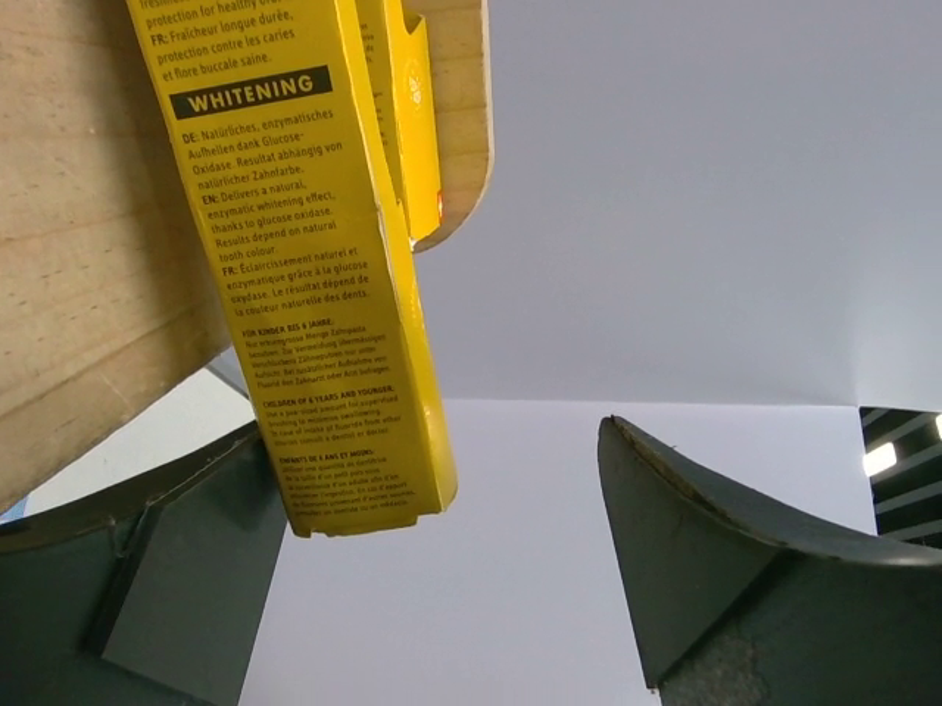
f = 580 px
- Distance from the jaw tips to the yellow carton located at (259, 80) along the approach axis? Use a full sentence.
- The forward offset of the yellow carton located at (259, 80) from the gripper's fingertips along the gripper's pointing direction is 1.4 centimeters.
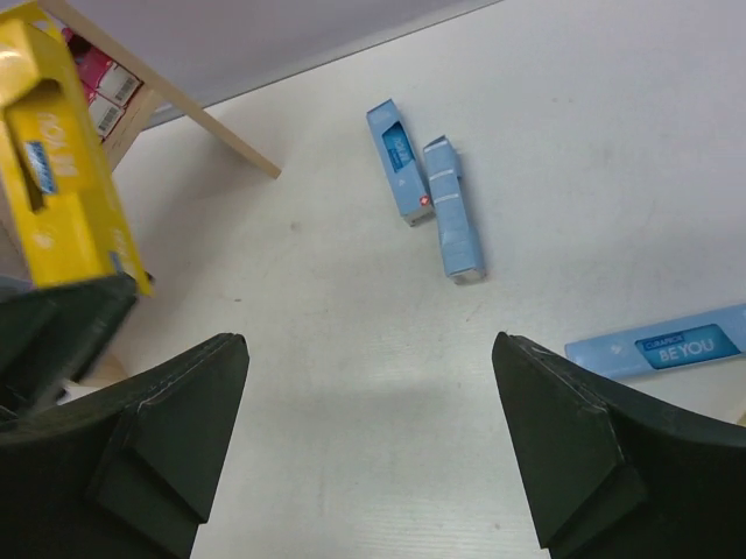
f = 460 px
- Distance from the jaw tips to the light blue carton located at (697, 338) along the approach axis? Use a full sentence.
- The forward offset of the light blue carton located at (697, 338) from the gripper's fingertips along the gripper's pointing direction is 11.9 centimeters.
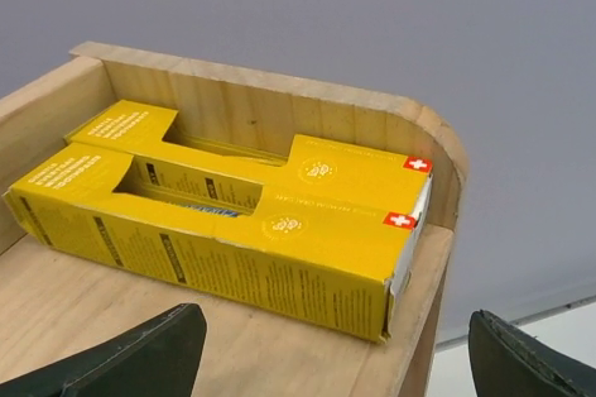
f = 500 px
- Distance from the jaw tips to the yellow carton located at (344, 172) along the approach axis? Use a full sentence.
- The forward offset of the yellow carton located at (344, 172) from the gripper's fingertips along the gripper's pointing direction is 7.2 centimeters.
